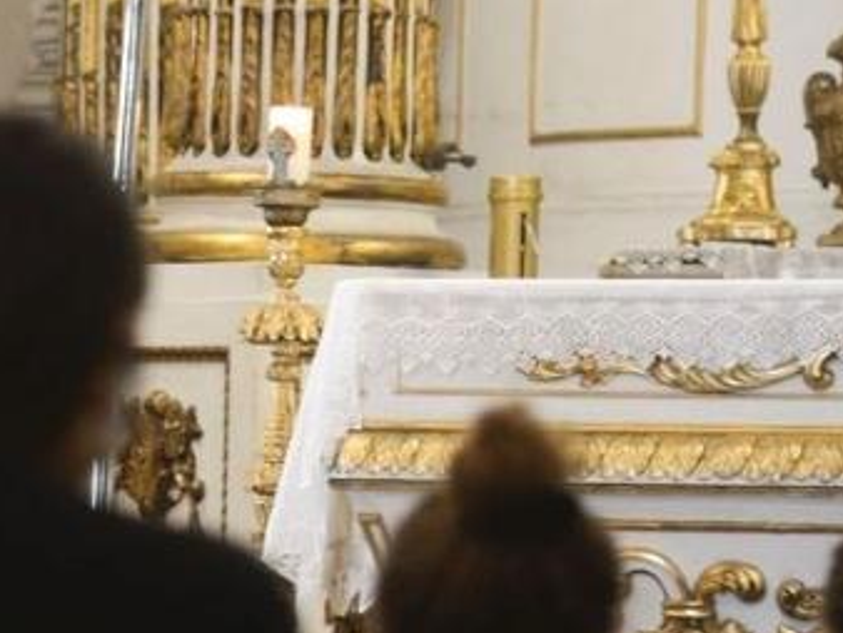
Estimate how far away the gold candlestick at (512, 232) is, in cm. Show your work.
Endpoints: (515, 174), (515, 278)
Actual size ≈ 25.2 cm
Apparent size = 278 - 174 = 104 px
Focal length ≈ 7120 px
Depth = focal length × actual size / apparent size = 7120 × 25.2 / 104 = 1725.2 cm
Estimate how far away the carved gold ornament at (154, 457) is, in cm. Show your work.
Endpoints: (157, 390), (157, 521)
Actual size ≈ 33.4 cm
Apparent size = 521 - 390 = 131 px
Depth = focal length × actual size / apparent size = 7120 × 33.4 / 131 = 1815.3 cm
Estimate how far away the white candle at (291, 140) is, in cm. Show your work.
Endpoints: (288, 104), (288, 184)
Actual size ≈ 17.3 cm
Apparent size = 184 - 104 = 80 px
Depth = focal length × actual size / apparent size = 7120 × 17.3 / 80 = 1539.7 cm
